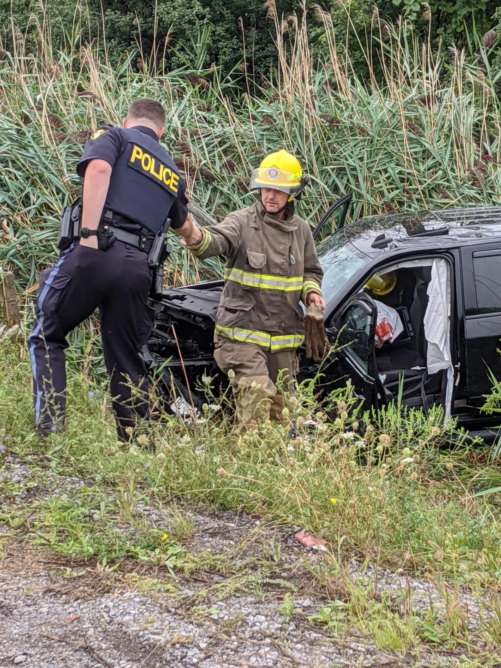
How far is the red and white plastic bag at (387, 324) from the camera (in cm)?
500.4
